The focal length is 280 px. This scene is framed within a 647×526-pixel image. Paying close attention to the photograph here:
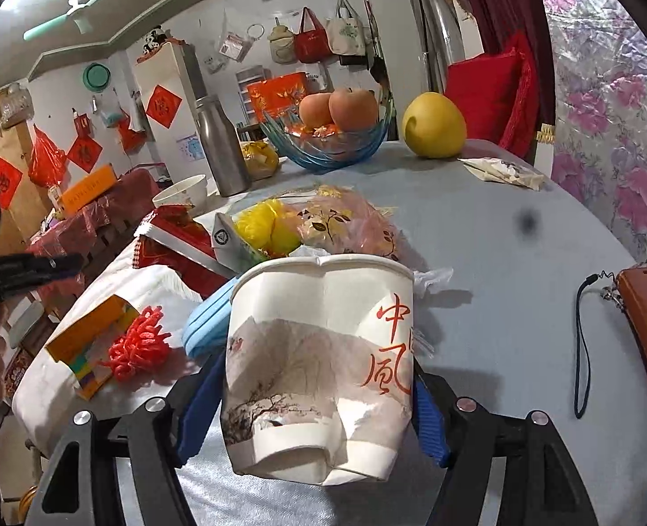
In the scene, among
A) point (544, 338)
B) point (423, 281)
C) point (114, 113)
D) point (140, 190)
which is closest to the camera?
point (544, 338)

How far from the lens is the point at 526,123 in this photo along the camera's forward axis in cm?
56.3

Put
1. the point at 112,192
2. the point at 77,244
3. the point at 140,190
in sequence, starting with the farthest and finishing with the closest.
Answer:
the point at 140,190
the point at 112,192
the point at 77,244

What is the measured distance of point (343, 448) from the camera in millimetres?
77

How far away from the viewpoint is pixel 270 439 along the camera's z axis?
2.96 inches

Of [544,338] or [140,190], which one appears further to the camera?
[140,190]

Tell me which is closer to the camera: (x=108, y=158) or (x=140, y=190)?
(x=140, y=190)

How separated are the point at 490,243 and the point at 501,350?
12.5cm

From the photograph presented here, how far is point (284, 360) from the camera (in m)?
0.10

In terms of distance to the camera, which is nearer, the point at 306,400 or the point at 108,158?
the point at 306,400

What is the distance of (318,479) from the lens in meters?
0.07

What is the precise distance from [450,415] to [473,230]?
9.14 inches

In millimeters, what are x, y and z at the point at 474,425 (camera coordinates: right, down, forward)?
(46, 47, 62)

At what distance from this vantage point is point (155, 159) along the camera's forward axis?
2453 mm

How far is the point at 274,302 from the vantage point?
0.348 ft

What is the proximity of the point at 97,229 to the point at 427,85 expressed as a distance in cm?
250.1

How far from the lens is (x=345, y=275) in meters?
0.11

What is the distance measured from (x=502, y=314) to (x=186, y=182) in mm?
582

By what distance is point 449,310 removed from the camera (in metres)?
0.18

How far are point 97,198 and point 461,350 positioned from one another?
71.79 inches

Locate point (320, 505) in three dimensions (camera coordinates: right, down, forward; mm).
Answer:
(0, 116, 95)

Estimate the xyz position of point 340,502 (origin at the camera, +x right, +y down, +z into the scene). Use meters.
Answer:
(0.009, 0.114, 0.095)
